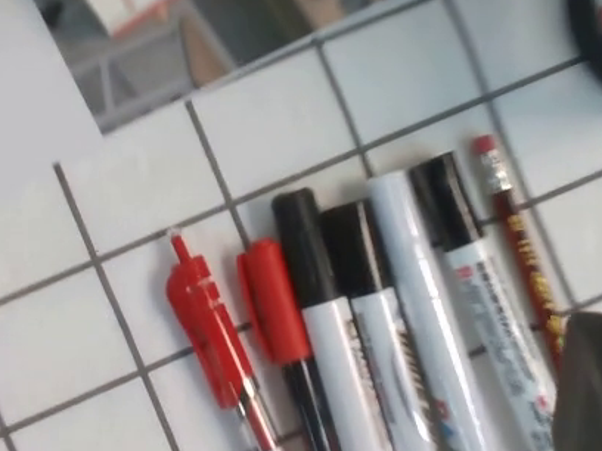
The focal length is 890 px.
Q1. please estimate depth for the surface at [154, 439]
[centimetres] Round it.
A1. 30 cm

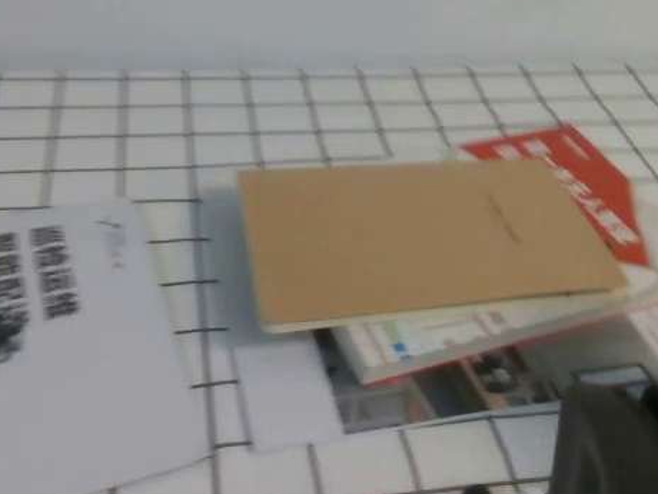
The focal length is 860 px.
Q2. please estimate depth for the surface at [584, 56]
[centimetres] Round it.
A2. 75 cm

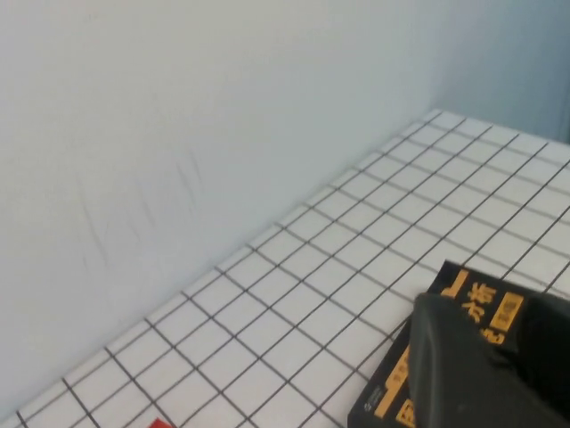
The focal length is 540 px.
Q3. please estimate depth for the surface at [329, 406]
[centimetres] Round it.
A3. 46 cm

